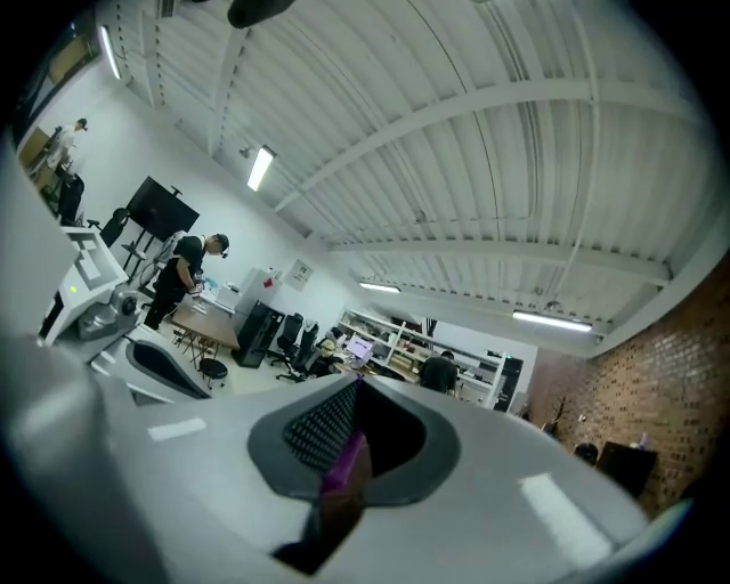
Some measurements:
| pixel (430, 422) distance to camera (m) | 0.062 |
